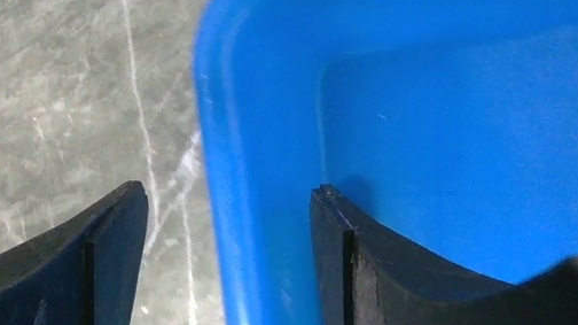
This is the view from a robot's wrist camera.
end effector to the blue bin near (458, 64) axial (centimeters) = 12
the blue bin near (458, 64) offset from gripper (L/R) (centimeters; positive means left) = -12
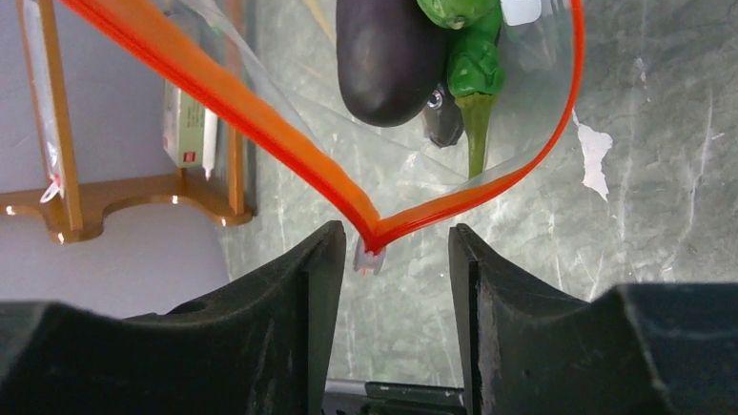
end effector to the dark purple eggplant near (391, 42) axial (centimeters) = 6
